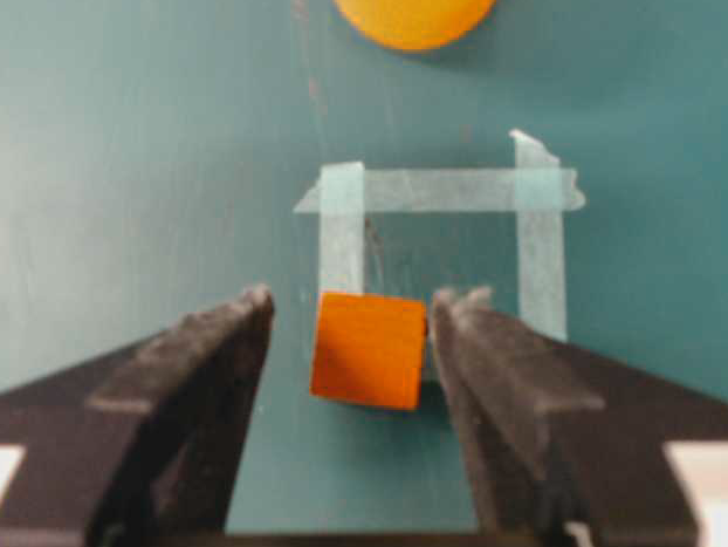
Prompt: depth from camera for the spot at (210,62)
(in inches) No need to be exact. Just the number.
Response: 8

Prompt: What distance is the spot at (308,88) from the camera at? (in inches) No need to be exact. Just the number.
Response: 8

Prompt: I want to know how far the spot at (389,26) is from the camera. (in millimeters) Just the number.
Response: 189

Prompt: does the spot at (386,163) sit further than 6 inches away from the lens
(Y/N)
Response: Y

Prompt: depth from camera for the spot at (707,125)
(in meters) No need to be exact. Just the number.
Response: 0.20

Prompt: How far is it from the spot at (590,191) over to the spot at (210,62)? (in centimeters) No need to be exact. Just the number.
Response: 11

